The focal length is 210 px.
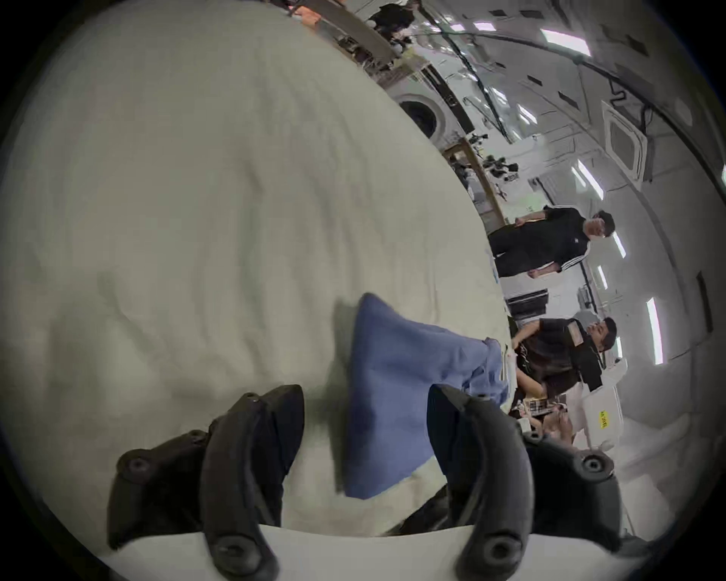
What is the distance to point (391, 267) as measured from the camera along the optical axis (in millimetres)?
217

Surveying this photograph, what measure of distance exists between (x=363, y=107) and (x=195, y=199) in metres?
0.39

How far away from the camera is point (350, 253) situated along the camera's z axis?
6.93 inches

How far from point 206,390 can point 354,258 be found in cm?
14.2

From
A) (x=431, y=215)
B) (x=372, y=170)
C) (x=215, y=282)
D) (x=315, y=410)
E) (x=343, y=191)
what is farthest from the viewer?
(x=431, y=215)

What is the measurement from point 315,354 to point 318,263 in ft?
0.21

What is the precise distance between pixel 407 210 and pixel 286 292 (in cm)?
23.1

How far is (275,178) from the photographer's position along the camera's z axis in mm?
135

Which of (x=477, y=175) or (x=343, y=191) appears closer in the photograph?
(x=343, y=191)

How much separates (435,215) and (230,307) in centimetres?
39.7

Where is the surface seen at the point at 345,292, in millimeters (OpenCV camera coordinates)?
(-14, 1, 162)

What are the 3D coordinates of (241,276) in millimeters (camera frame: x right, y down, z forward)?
(-67, -8, 107)

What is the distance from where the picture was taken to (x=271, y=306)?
0.382 ft

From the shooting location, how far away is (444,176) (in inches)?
26.64

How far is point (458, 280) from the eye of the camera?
39.2 centimetres

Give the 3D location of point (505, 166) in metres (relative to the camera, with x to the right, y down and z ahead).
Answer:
(2.899, -2.553, 3.289)

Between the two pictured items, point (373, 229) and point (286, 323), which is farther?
point (373, 229)

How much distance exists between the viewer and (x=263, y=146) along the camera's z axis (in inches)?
5.19

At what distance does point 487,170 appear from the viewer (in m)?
3.62

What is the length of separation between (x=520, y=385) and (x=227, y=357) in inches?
57.44

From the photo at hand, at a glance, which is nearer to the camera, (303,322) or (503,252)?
(303,322)

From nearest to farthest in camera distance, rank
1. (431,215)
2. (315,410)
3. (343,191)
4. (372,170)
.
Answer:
1. (315,410)
2. (343,191)
3. (372,170)
4. (431,215)

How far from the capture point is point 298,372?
11.8cm
